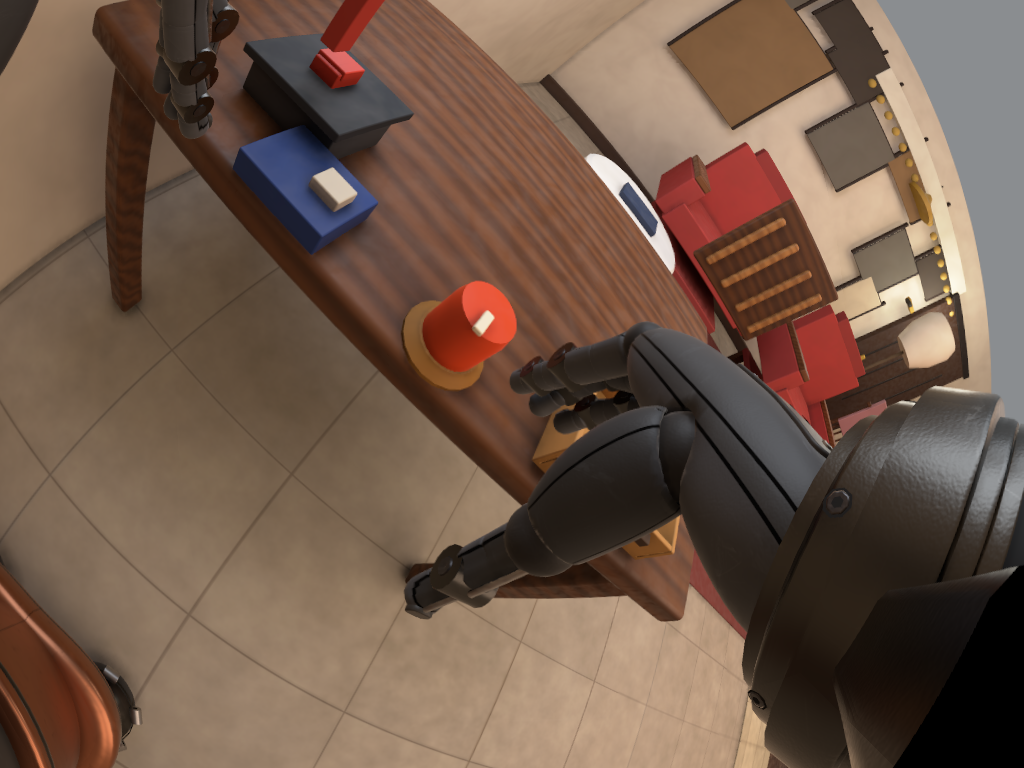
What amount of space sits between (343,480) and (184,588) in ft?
1.687

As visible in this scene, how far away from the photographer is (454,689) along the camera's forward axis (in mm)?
1019

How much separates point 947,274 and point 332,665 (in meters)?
5.855

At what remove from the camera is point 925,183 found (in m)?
2.437

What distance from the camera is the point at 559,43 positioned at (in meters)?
2.644

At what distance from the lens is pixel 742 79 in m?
2.757

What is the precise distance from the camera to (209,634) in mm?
672

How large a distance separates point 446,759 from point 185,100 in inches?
56.30

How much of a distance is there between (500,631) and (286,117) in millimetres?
1389

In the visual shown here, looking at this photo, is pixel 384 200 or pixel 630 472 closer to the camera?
pixel 630 472

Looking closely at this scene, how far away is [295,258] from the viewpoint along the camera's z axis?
1.171 ft

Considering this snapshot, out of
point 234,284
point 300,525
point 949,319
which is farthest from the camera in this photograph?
point 949,319

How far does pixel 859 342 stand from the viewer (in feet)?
12.384

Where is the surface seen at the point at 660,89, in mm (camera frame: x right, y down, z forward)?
(1407, -2791, 3216)

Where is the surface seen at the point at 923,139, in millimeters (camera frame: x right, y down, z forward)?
(3893, -2313, 2196)

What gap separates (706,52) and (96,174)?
424.7cm

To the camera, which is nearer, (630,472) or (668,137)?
(630,472)

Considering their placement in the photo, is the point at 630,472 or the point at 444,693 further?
the point at 444,693

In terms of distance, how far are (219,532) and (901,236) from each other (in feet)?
17.845

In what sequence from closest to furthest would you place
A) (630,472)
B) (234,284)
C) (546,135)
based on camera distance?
(630,472) < (546,135) < (234,284)

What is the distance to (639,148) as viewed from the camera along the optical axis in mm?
3691

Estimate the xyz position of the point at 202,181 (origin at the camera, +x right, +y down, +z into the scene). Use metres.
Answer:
(-0.976, -0.639, 0.994)

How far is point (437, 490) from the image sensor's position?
4.124ft
